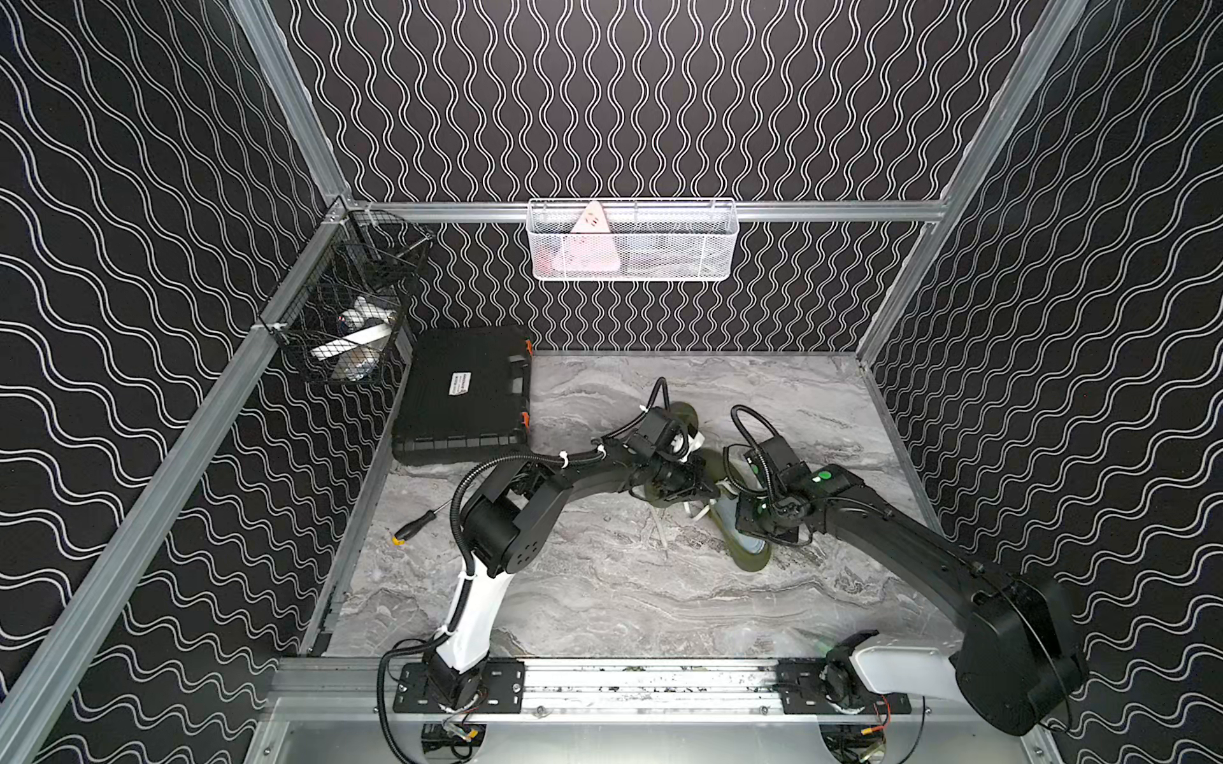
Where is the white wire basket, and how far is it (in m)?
(559, 253), 0.897 m
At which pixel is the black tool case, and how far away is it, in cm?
(467, 394), 105.9 cm
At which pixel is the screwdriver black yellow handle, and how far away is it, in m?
(399, 539), 0.903 m
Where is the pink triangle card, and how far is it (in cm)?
(586, 249), 88.4 cm
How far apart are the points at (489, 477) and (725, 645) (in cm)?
51.7
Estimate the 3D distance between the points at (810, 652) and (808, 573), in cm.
13.7
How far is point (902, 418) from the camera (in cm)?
112.4
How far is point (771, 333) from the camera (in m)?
1.229
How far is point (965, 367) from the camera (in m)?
0.907
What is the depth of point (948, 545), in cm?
49.2
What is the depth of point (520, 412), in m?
1.036
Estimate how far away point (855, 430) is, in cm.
108.8
